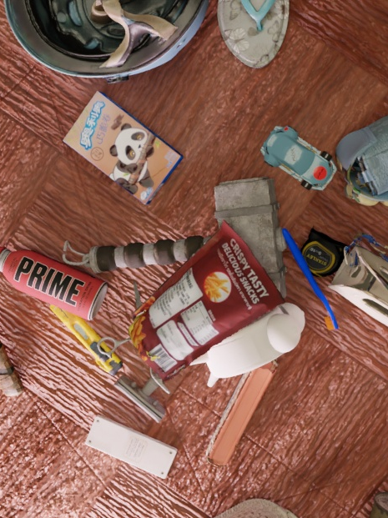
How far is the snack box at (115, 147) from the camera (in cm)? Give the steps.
Edges: (79, 115), (165, 181)
Actual size across the view ≈ 15.4 cm
Size in the image = √((165 - 79)² + (181 - 115)²) = 108 px
Focal length ≈ 770 px
Depth = focal length × actual size / size in the image = 770 × 15.4 / 108 = 109.8 cm
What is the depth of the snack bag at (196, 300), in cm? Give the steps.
Edges: (132, 345), (256, 258)
Actual size across the view ≈ 20.1 cm
Size in the image = √((256 - 132)² + (345 - 258)²) = 151 px
Depth = focal length × actual size / size in the image = 770 × 20.1 / 151 = 102.5 cm
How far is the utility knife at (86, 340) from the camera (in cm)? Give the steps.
Edges: (54, 305), (115, 375)
Actual size across the view ≈ 14.0 cm
Size in the image = √((115 - 54)² + (375 - 305)²) = 93 px
Depth = focal length × actual size / size in the image = 770 × 14.0 / 93 = 115.9 cm
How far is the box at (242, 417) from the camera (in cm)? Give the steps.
Edges: (271, 362), (217, 465)
Actual size across the view ≈ 17.1 cm
Size in the image = √((271 - 217)² + (465 - 362)²) = 116 px
Depth = focal length × actual size / size in the image = 770 × 17.1 / 116 = 113.5 cm
